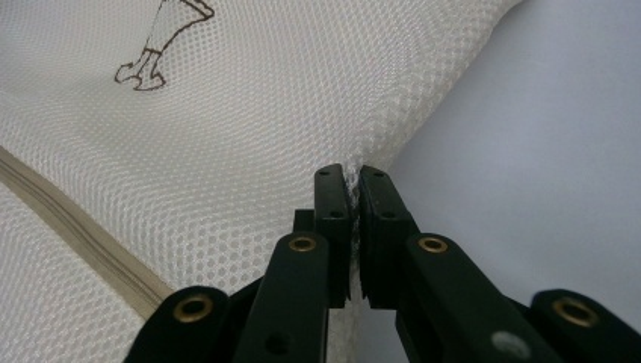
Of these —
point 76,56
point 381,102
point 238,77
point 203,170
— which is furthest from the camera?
point 76,56

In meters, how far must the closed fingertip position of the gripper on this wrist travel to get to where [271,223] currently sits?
0.027

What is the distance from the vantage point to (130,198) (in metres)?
0.131

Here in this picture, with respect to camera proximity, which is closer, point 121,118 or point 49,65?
point 121,118

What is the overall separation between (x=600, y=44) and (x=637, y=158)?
0.214 ft

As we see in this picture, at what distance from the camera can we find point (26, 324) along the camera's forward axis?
111 millimetres

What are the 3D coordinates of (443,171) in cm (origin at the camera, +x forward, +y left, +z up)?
(13.8, -5.2, 0.4)

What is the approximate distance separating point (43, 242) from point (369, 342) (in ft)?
0.441

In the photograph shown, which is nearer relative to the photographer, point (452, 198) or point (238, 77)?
point (452, 198)

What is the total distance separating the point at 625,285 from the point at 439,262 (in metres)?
0.090

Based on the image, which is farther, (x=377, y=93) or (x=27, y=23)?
(x=27, y=23)

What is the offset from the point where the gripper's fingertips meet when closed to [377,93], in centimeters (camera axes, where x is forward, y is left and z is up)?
(2.2, -1.5, 4.3)

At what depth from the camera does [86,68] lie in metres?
0.223

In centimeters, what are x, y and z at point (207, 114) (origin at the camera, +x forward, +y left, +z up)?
(17.5, 6.0, 3.6)

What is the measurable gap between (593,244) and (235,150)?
14.8 cm

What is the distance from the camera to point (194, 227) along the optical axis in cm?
11.3

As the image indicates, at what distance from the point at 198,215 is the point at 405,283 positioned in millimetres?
79

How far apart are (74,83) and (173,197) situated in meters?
0.153

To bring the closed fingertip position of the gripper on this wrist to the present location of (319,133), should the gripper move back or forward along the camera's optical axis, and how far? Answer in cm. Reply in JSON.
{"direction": "forward", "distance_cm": 3.3}

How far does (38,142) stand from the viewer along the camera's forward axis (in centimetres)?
17.5

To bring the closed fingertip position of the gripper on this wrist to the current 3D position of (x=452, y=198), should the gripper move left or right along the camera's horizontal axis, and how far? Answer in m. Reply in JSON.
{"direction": "right", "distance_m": 0.044}

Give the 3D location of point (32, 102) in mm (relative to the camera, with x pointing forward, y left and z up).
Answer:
(203, 179, 49)

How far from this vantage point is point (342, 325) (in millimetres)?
86

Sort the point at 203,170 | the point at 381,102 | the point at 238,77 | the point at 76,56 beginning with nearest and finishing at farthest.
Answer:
the point at 381,102 → the point at 203,170 → the point at 238,77 → the point at 76,56

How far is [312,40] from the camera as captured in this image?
173 mm

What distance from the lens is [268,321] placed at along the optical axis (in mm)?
50

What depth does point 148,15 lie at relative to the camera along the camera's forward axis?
0.228 m
